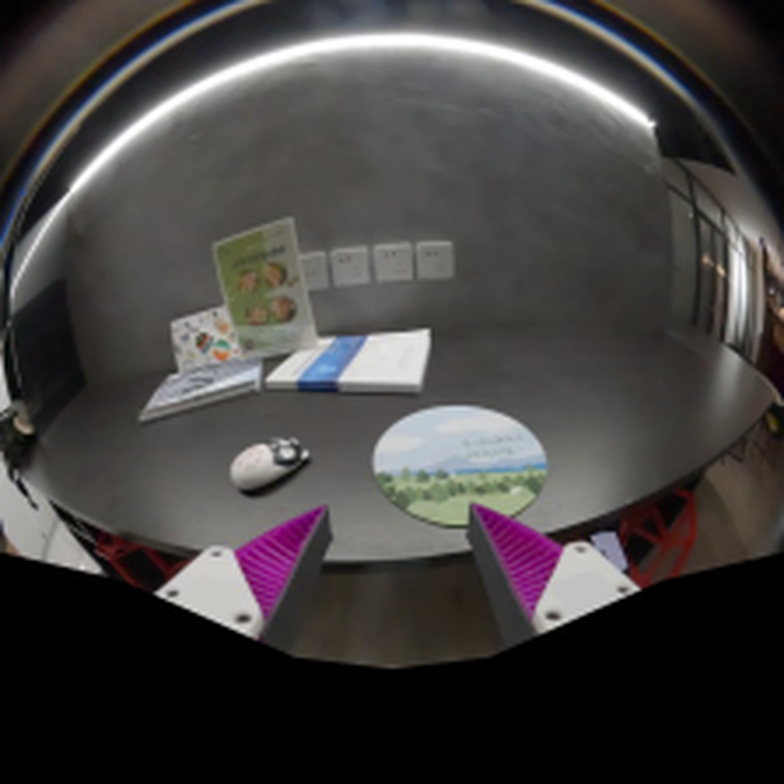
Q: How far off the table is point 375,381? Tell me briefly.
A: Measured up from the table, point 375,381 is at 0.8in.
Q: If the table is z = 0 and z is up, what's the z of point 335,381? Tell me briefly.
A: Measured up from the table, point 335,381 is at 0.8in.
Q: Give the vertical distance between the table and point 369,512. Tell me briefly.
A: Point 369,512 is 0.0in above the table.
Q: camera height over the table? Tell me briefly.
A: The lens's height over the table is 9.9in.
